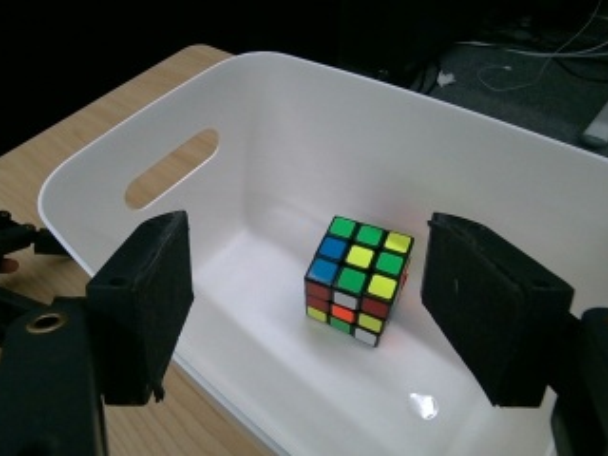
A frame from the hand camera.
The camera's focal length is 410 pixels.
est. distance the white bin at 253,105 to the puzzle cube at 358,278 ... 5.8 inches.
the puzzle cube at 358,278 camera depth ... 10.2 inches.
closer to camera (the white bin at 253,105 vs the spot at pixel 576,82) ... The white bin at 253,105.
the spot at pixel 247,208 observed depth ... 14.0 inches.
distance camera to the spot at pixel 65,183 ... 8.5 inches.
